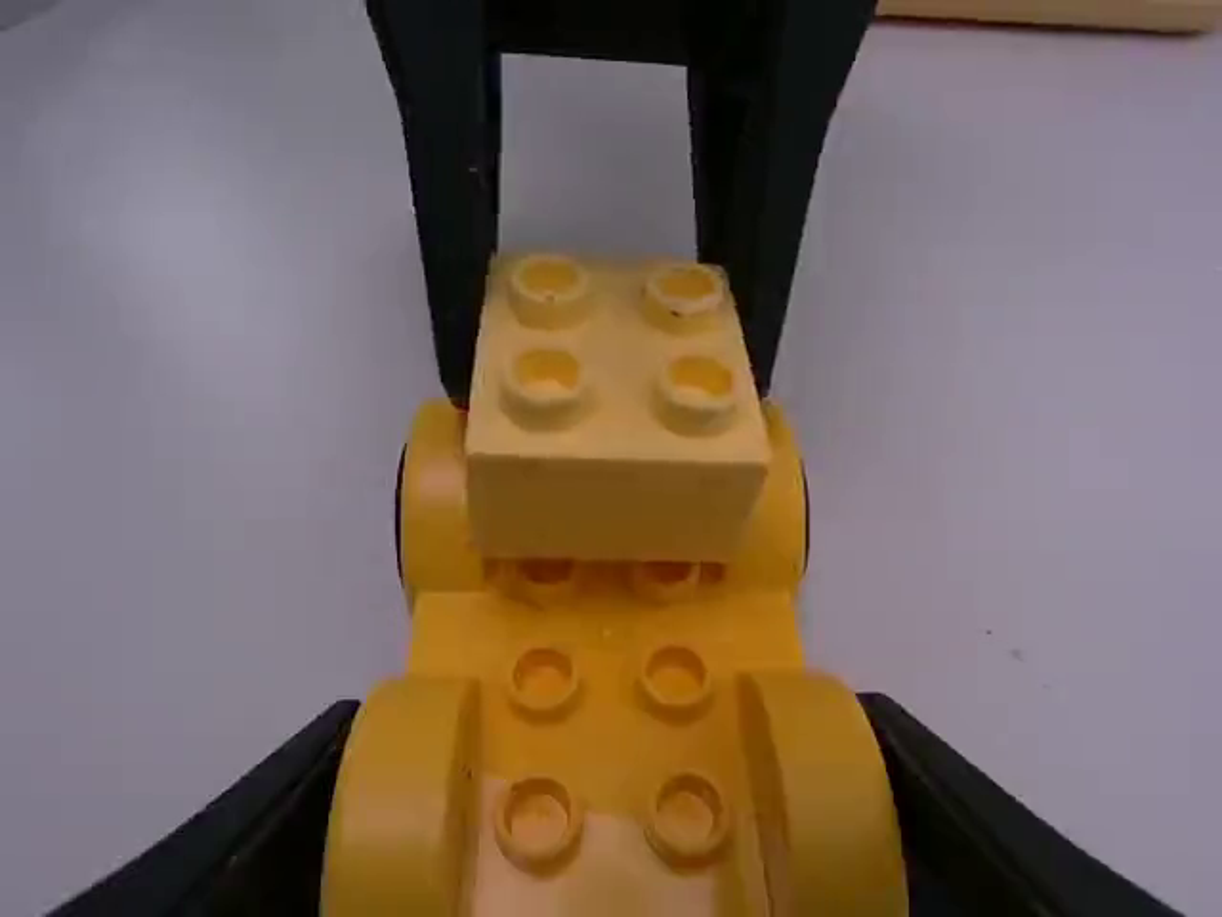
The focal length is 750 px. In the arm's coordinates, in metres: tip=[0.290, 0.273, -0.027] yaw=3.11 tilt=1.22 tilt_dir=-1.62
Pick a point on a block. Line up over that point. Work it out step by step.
Block: at (615, 440)
Where the gripper would land: (618, 741)
Error right in the image ≈ -0.002 m
Error up in the image ≈ 0.017 m
Image right, in the arm's axes = (cos(yaw), sin(yaw)) = (cos(3.11), sin(3.11)) = (-1.000, 0.032)
Image up, in the arm's axes = (-sin(yaw), cos(yaw)) = (-0.032, -1.000)
Move = error right × image right + error up × image up = -0.002 × (-1.000, 0.032) + 0.017 × (-0.032, -1.000) = (0.001, -0.017) m
Goal = tip + move = (0.290, 0.273) + (0.001, -0.017) = (0.291, 0.256) m
Length of the move = √(0.001² + (-0.017)²) = 0.017 m
Lined up to begin with (within 0.02 m)? 0.017 < 0.02, so yes
